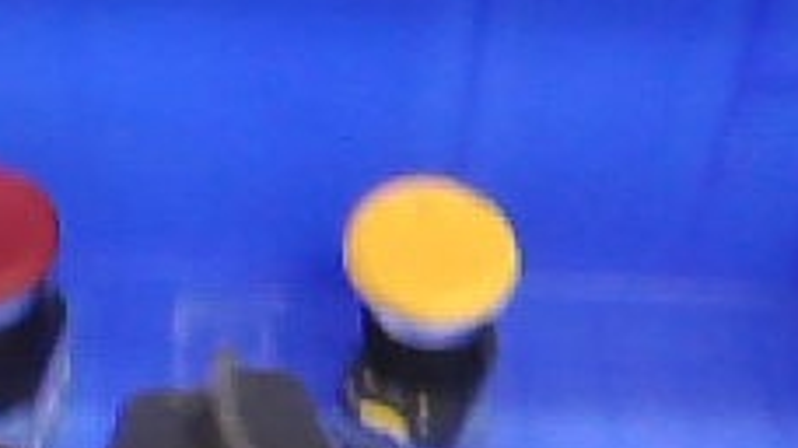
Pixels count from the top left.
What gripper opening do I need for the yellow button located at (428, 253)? 0.038 m
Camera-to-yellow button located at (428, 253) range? 0.383 m
